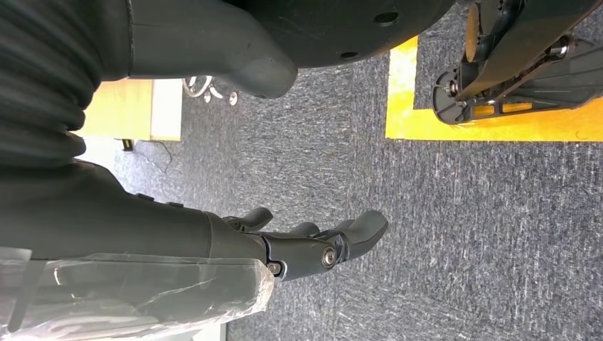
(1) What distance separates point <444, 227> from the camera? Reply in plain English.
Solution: That's 73.1 cm.
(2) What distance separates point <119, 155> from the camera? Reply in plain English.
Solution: That's 253.5 cm.
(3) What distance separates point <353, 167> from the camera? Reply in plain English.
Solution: That's 91.2 cm.
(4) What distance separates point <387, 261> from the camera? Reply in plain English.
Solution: That's 84.1 cm.
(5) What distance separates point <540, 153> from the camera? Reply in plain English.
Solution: That's 59.6 cm.
